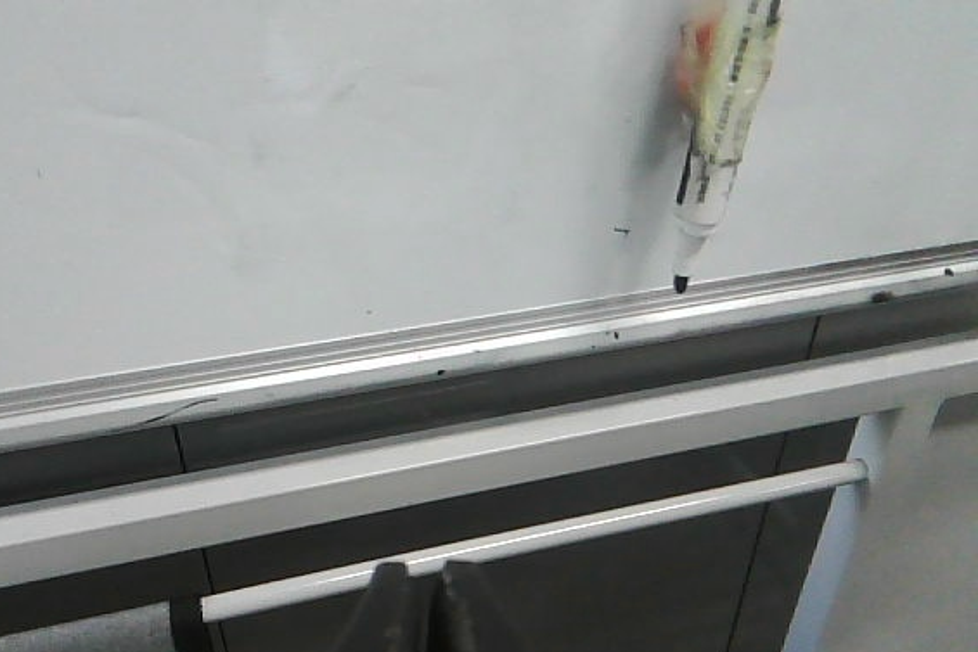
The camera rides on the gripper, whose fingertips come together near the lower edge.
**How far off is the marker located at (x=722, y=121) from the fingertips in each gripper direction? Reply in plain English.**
To get to the marker located at (x=722, y=121): 0.085 m to the right, 0.055 m up and 0.150 m forward.

